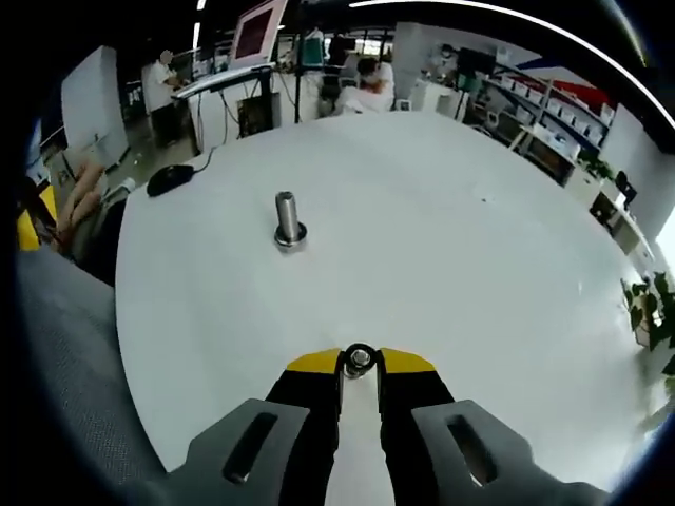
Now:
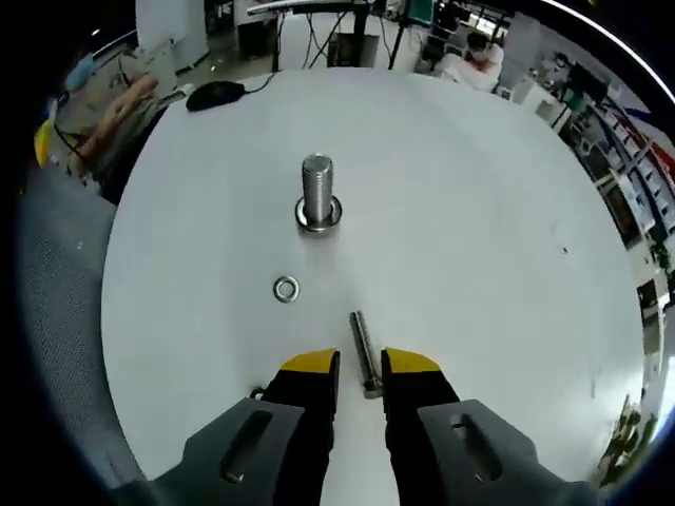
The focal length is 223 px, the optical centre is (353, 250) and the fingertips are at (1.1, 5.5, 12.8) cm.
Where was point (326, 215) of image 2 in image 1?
[297, 233]
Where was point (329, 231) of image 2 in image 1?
[301, 245]
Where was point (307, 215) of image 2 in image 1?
[283, 235]
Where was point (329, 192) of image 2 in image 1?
[295, 217]
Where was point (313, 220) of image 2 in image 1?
[289, 238]
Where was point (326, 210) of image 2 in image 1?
[296, 229]
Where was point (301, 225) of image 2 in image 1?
[279, 244]
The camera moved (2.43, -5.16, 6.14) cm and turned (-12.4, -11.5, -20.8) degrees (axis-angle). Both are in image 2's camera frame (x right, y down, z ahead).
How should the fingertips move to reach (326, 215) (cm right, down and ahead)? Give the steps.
Same point in image 1: (297, 233)
Lens distortion: small
Without the rotation = (297, 233) rotated by (12.4, 11.5, 20.8) degrees = (359, 173)
Parallax in y = 173 - 215 = -42 px
Pixels from centre = 173 - 250 = -77 px
Depth = (focal length × move down - pixels from centre × move ahead) / parallax = (223 × (-5.16) - (-77) × 6.14) / (-42) = (-1150.68 - (-472.78)) / (-42) = -677.9 / (-42) = 16.1 cm
Right of the camera = (x - centre x) × depth / focal length = (326 - 353) × 16.1 / 223 = -1.9 cm
Down from the camera = (y - centre y) × depth / focal length = (215 - 250) × 16.1 / 223 = -2.5 cm
From the fingertips = (right, down, depth) - fingertips = (-1.9, -2.5, 16.1) - (1.1, 5.5, 12.8) = (-3.0, -8.0, 3.3) cm
Is that point where the fingertips would close? no
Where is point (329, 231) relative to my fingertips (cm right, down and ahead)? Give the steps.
Same point in image 1: (301, 245)
Lens distortion: small
Without the rotation = (301, 245) rotated by (12.4, 11.5, 20.8) degrees = (359, 187)
Parallax in y = 187 - 231 = -44 px
Pixels from centre = 187 - 250 = -63 px
Depth = (focal length × move down - pixels from centre × move ahead) / parallax = (223 × (-5.16) - (-63) × 6.14) / (-44) = (-1150.68 - (-386.82)) / (-44) = -763.86 / (-44) = 17.4 cm
Right of the camera = (x - centre x) × depth / focal length = (329 - 353) × 17.4 / 223 = -1.9 cm
Down from the camera = (y - centre y) × depth / focal length = (231 - 250) × 17.4 / 223 = -1.5 cm
From the fingertips = (right, down, depth) - fingertips = (-1.9, -1.5, 17.4) - (1.1, 5.5, 12.8) = (-3.0, -7.0, 4.6) cm
Is that point where the fingertips would close? no
